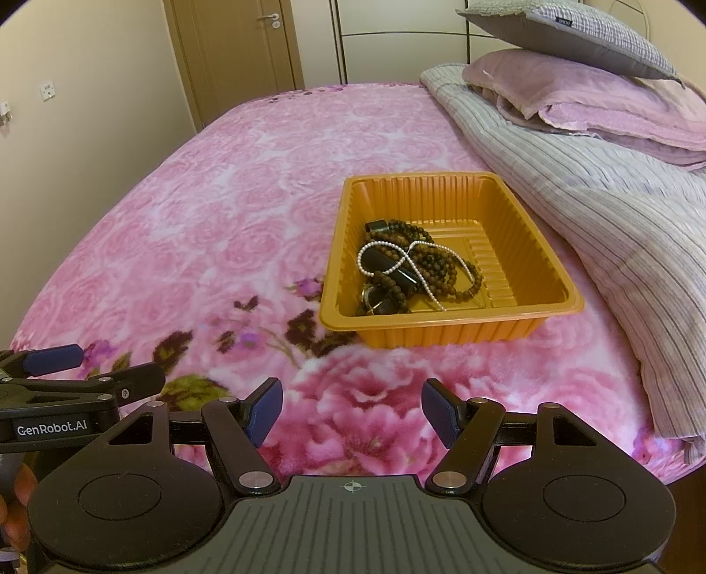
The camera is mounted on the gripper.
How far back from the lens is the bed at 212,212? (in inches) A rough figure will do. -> 20
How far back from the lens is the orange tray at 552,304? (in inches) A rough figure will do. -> 9
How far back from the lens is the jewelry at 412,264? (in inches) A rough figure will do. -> 13
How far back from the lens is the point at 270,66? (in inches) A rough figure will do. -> 69
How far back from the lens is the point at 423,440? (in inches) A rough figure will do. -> 9
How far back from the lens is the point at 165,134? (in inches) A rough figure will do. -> 70
